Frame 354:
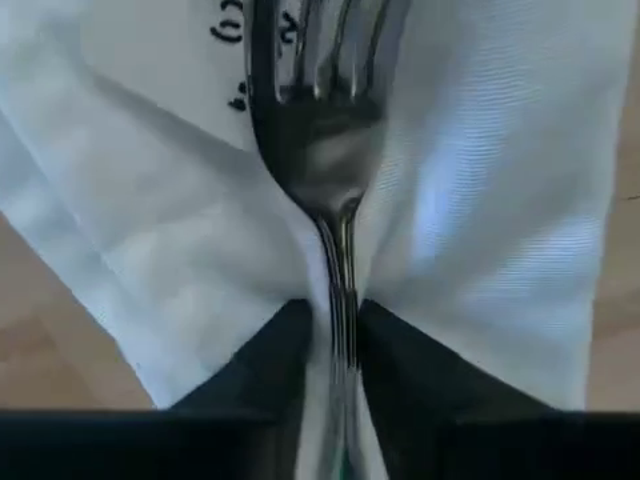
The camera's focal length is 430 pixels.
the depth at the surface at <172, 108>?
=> 0.083 m
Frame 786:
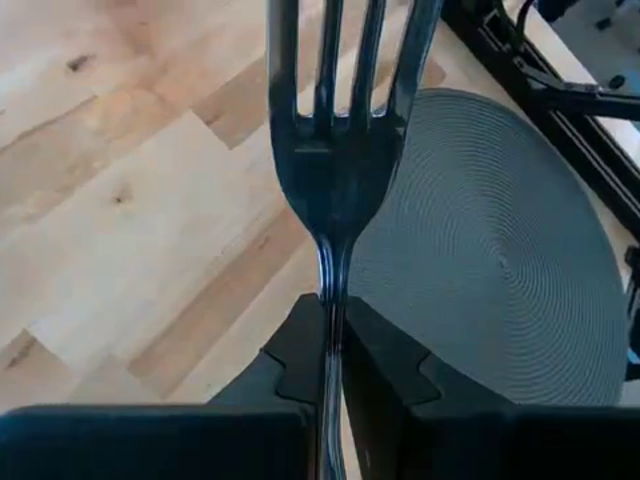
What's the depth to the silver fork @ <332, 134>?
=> 0.098 m
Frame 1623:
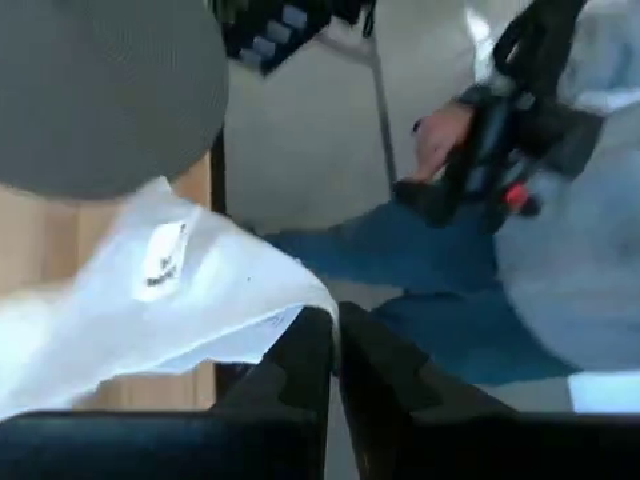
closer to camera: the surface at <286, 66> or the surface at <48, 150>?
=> the surface at <48, 150>
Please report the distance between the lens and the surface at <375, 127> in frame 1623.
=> 2.241 m
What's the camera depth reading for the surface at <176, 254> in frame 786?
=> 0.285 m
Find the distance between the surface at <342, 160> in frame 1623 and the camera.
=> 2.001 m
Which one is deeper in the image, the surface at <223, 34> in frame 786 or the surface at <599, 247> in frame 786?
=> the surface at <599, 247> in frame 786
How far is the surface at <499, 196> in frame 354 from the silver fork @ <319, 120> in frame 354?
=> 0.042 m
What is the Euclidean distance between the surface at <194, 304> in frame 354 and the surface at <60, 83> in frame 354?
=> 0.055 m
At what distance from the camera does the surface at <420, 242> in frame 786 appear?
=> 0.390 m
